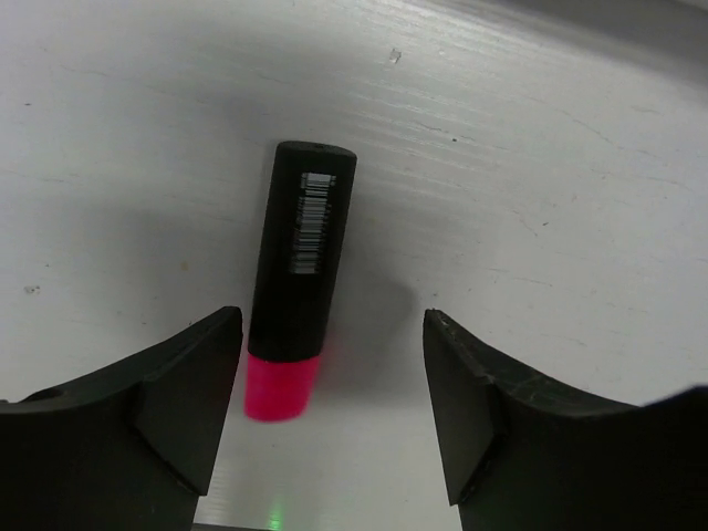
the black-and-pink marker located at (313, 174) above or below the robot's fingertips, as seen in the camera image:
above
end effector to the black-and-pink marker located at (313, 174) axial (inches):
0.7
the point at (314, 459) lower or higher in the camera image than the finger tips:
lower
